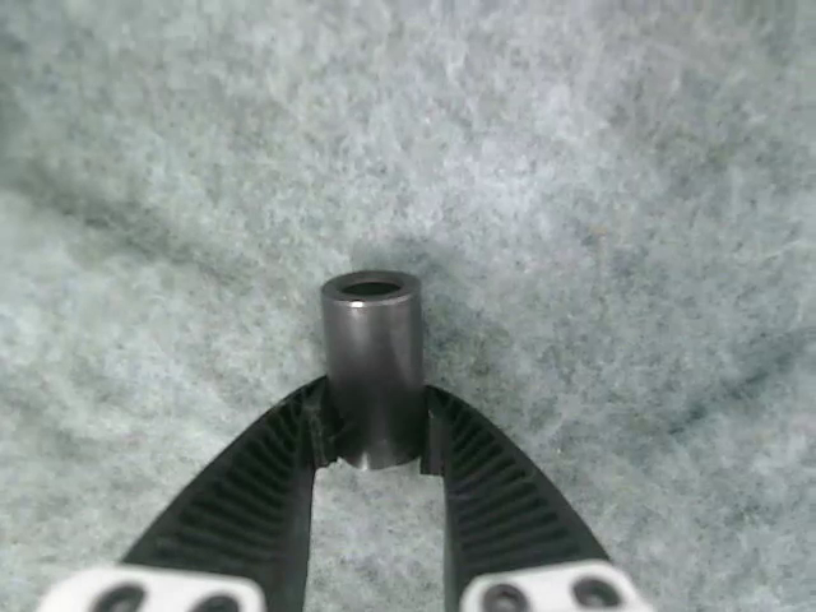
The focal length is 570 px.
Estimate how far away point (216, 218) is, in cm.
11.1
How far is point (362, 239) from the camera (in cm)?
11.4
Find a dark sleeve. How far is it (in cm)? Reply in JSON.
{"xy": [370, 365], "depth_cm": 10.4}
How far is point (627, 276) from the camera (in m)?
0.121
